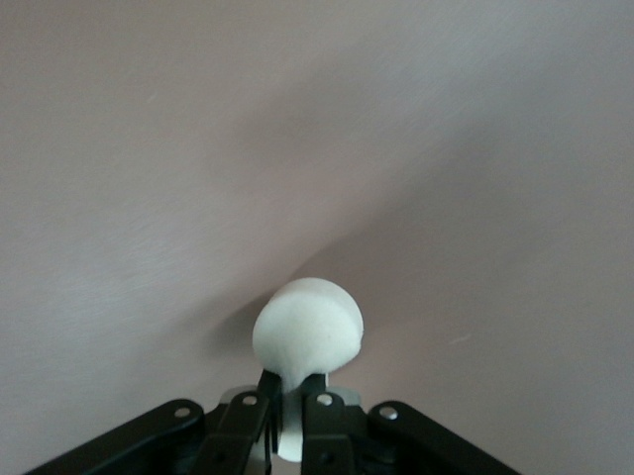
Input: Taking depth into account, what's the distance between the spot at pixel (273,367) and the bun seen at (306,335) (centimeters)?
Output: 1.6 cm
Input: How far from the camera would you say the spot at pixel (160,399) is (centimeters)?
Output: 18.0 cm
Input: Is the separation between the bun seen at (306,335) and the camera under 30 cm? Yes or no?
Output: Yes
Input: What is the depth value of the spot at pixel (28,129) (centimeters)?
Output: 16.1 cm
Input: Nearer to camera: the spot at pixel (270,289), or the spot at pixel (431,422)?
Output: The spot at pixel (431,422)
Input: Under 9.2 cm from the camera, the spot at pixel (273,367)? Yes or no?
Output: No
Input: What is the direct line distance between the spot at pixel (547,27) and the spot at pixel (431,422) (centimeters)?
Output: 18.2 cm
